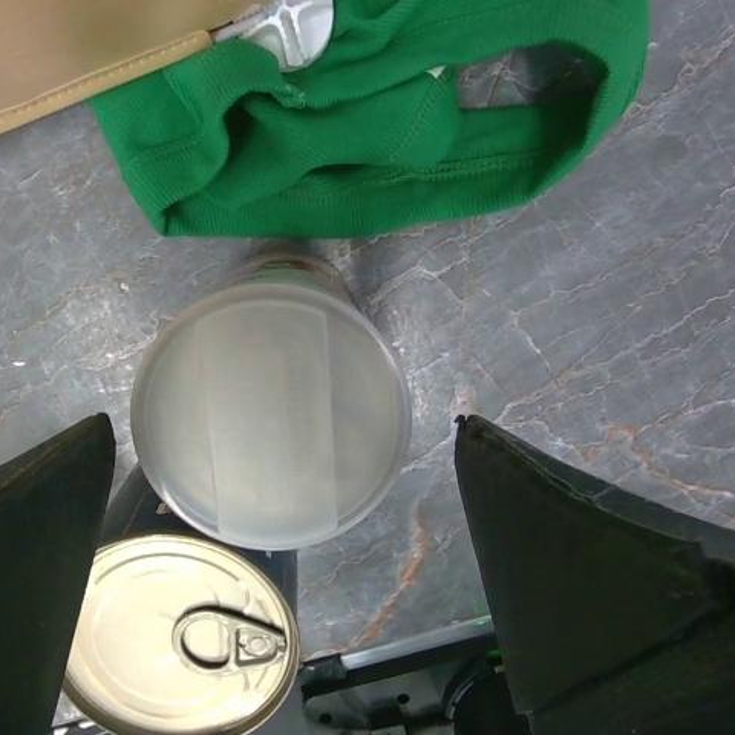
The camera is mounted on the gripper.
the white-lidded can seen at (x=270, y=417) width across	2.5 inches
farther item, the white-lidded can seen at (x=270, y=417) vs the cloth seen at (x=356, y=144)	the cloth
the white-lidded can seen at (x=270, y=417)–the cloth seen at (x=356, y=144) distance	4.4 inches
